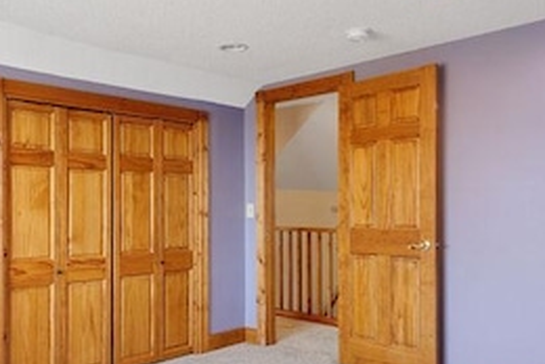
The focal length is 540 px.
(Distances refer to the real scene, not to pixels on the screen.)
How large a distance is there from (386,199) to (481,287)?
80cm

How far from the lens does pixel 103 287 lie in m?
3.81

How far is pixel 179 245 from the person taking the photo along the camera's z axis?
4.34m

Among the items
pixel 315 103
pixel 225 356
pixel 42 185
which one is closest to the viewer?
pixel 42 185

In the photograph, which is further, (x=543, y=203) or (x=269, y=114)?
(x=269, y=114)

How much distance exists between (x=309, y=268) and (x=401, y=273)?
242cm

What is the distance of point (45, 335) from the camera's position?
3476 millimetres

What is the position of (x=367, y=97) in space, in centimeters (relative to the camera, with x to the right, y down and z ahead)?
(66, -61, 394)

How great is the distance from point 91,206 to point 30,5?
4.79 ft

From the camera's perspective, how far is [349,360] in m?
4.00

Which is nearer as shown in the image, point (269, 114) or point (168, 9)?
point (168, 9)

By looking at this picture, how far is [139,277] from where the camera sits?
13.3ft

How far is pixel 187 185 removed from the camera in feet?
14.5

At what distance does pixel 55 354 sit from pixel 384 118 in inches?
107

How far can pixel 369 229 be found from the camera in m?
3.91

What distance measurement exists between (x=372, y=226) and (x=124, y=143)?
1886 mm

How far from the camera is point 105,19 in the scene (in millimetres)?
3058

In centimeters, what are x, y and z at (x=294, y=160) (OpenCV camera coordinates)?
(25, -29, 690)

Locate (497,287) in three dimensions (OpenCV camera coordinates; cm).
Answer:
(135, 63, 344)

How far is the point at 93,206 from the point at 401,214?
212 centimetres

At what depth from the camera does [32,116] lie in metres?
3.42

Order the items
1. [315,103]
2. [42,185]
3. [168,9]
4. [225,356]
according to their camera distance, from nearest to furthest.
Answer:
1. [168,9]
2. [42,185]
3. [225,356]
4. [315,103]

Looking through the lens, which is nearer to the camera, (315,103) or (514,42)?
(514,42)
